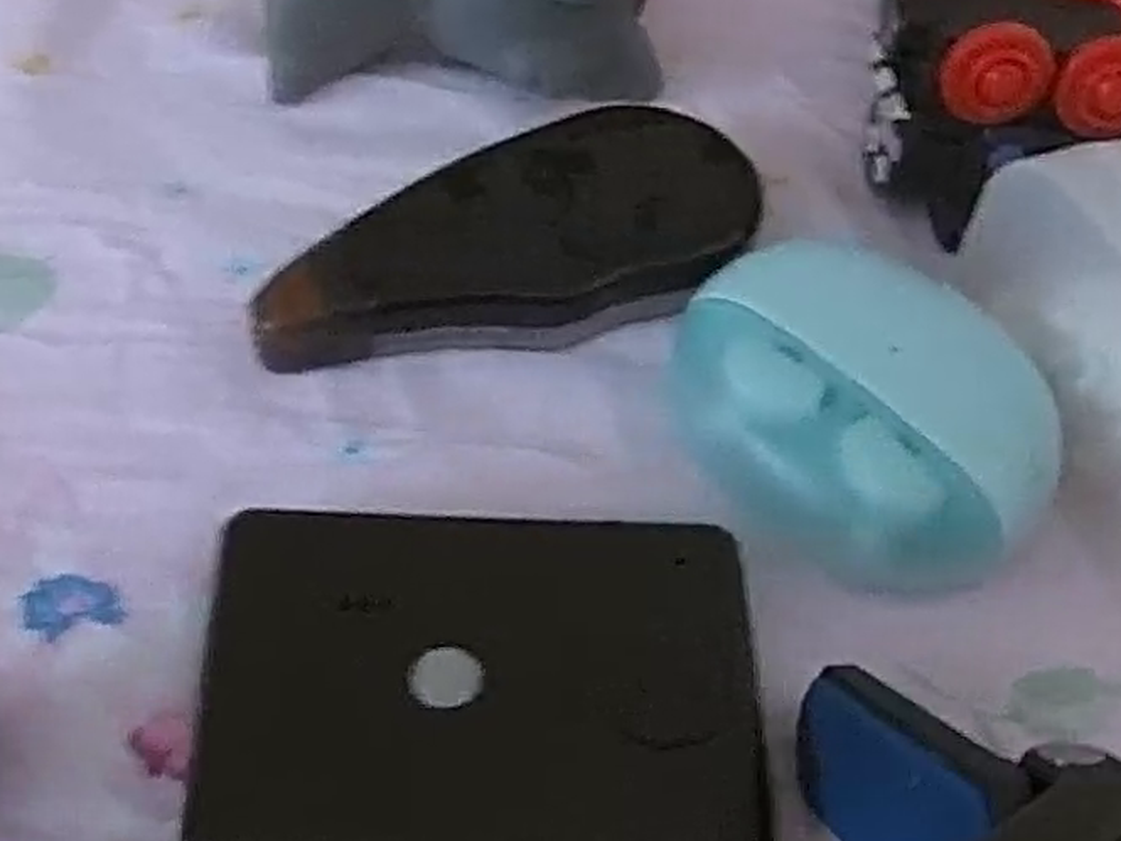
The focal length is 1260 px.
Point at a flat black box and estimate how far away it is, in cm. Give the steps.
Position in the image: (482, 715)
Edge pixels: (195, 705), (762, 724)
Apparent span = sqrt((762 - 195)**2 + (724 - 705)**2) = 567 px
True span ~ 6.7 cm
Distance = focal length * true span / apparent span = 1260 * 6.7 / 567 = 14.9 cm
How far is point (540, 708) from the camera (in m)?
0.142
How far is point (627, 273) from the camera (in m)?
0.186
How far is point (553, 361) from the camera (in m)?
0.188
